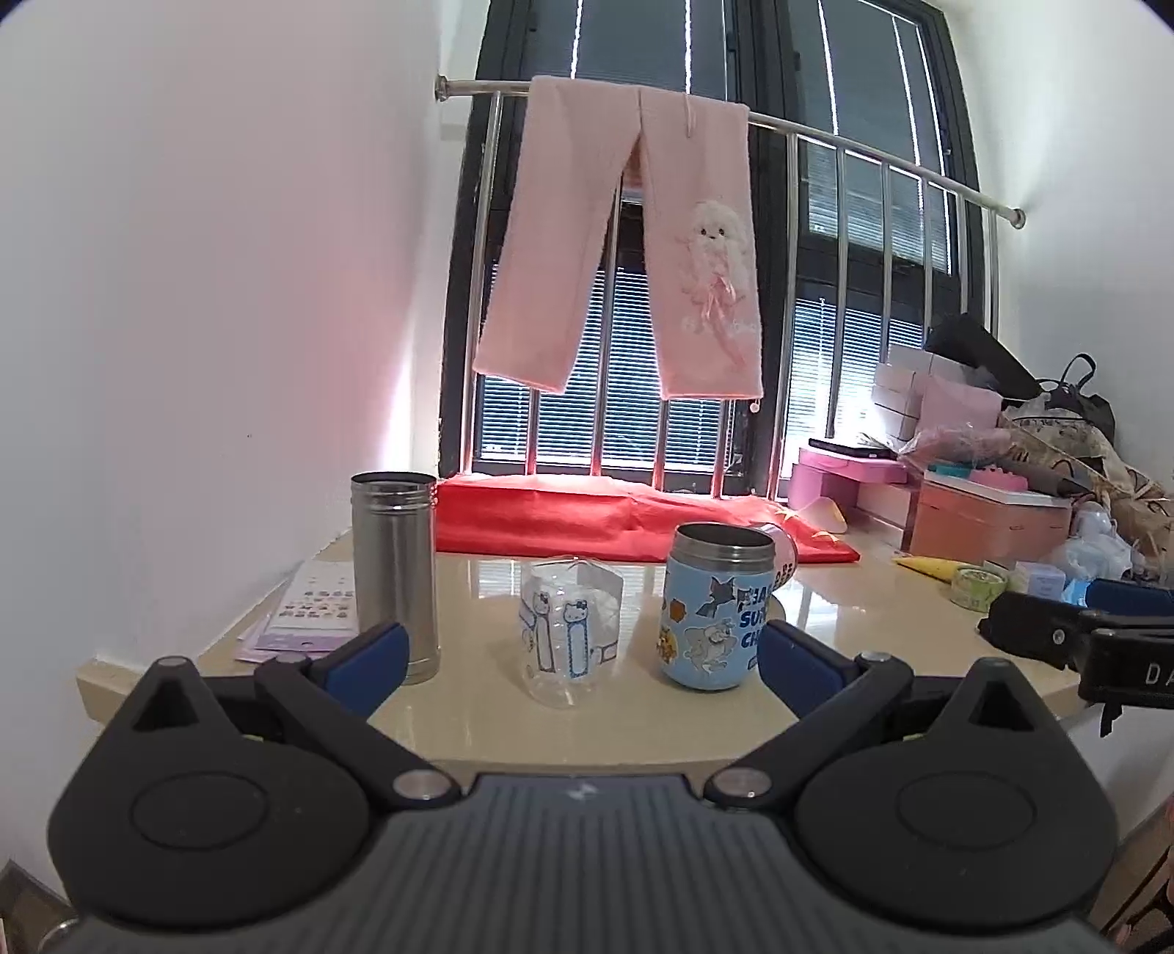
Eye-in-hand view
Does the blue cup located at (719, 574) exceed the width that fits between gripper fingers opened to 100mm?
No
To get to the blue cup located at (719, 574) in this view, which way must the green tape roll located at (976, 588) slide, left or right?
Left
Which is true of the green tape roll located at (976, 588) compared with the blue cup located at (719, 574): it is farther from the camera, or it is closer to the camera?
Farther
